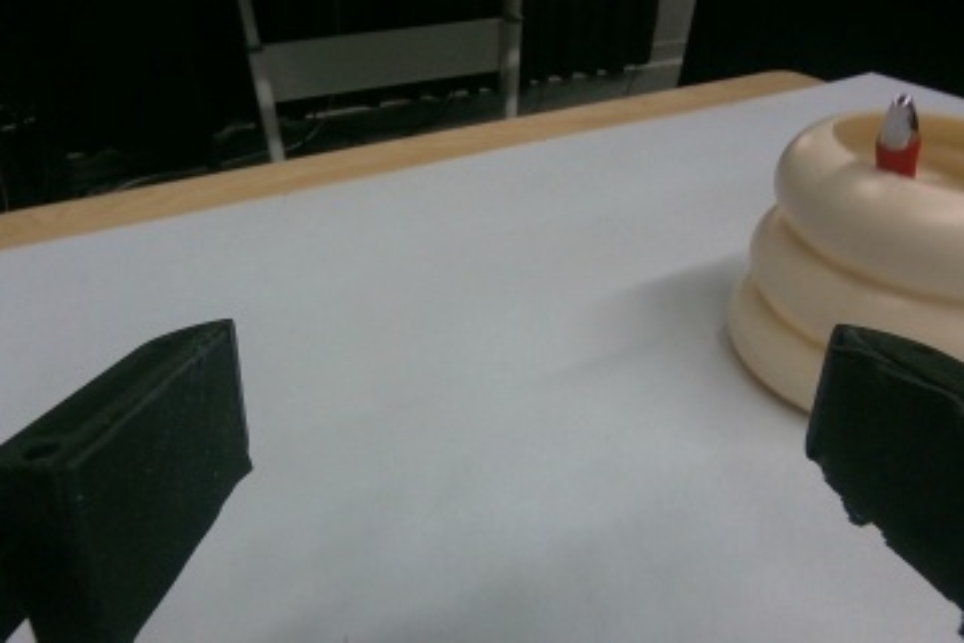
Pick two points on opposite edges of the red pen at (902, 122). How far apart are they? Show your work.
Physical span ~ 2.3 cm
Edges: (893, 170), (908, 96)
Apparent span = sqrt((908 - 893)**2 + (170 - 96)**2) = 76 px
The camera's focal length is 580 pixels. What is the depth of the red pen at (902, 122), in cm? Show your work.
Depth = focal length * physical span / apparent span = 580 * 2.3 / 76 = 17.6 cm
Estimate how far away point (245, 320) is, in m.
0.287
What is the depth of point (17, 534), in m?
0.056
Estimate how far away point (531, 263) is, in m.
0.326
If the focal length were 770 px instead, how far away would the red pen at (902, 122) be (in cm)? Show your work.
Depth = focal length * physical span / apparent span = 770 * 2.3 / 76 = 23.3 cm
